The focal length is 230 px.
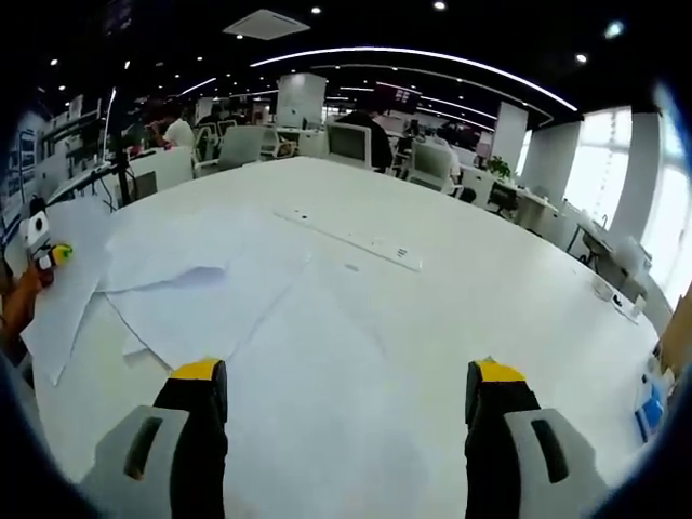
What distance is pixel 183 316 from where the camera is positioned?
201 millimetres

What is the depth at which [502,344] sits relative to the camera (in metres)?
0.227

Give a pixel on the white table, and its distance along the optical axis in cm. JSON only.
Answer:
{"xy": [487, 282], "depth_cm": 33.9}

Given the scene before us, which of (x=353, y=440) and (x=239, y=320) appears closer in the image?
(x=353, y=440)

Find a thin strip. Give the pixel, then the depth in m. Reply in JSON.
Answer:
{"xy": [348, 239], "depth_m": 0.389}

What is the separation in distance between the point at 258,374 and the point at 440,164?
2278mm

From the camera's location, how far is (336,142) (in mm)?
1724

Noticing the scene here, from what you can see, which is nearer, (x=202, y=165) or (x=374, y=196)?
(x=374, y=196)

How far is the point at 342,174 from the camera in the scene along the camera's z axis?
2.587ft

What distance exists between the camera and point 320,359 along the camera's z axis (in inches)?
7.70

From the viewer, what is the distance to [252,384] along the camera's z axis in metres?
0.162

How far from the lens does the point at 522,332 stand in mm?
245

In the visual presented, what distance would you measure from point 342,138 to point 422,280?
170.9 cm

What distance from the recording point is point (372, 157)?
5.478 feet

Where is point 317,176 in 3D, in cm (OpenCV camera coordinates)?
(-9.7, -28.8, 72.2)

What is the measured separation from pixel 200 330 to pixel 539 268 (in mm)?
681

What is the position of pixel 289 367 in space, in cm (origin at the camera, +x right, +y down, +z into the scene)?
(-5.1, 9.3, 18.4)

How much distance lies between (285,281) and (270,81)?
659.2 centimetres

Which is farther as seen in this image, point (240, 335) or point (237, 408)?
point (240, 335)
